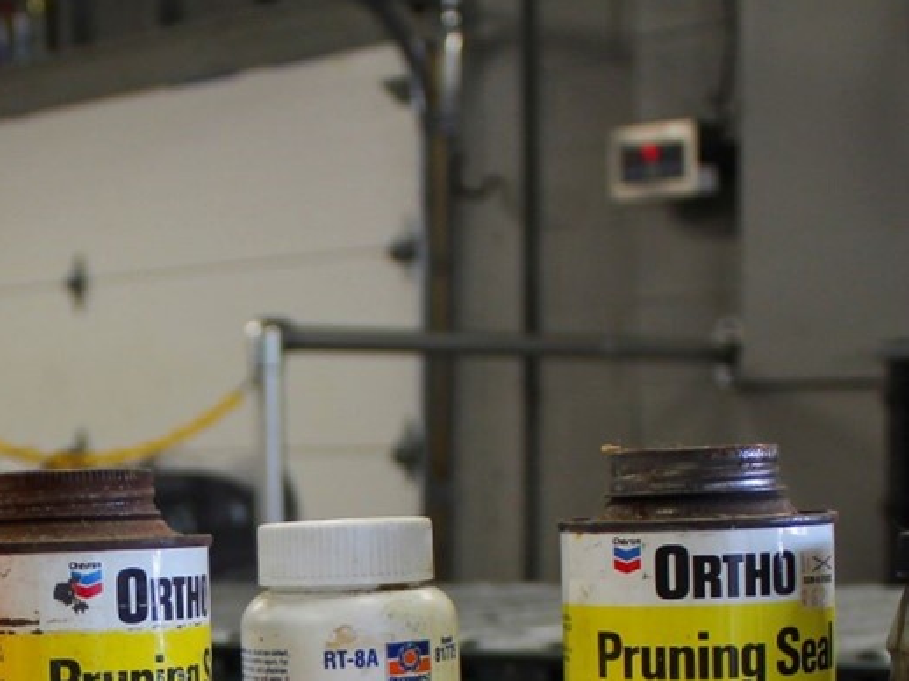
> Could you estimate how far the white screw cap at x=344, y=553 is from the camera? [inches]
35.7
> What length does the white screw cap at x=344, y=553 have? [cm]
5.0
